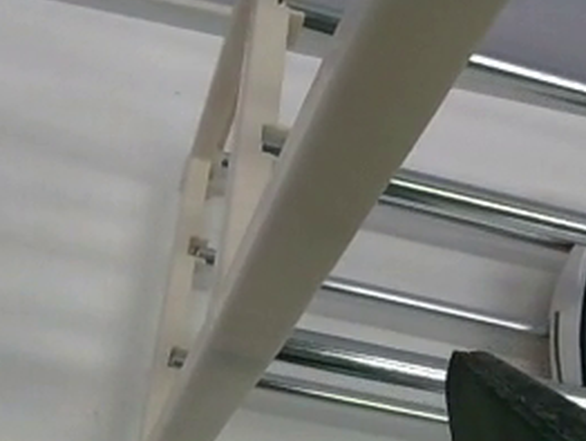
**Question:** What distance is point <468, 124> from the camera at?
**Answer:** 54.1cm

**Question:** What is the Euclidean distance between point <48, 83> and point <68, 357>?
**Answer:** 15.9cm

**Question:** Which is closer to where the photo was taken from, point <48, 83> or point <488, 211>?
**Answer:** Point <488, 211>

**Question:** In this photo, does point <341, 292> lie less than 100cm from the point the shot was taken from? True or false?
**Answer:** True

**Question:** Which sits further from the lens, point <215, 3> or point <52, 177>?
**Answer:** Point <215, 3>

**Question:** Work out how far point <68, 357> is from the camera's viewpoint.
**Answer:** 39.3cm

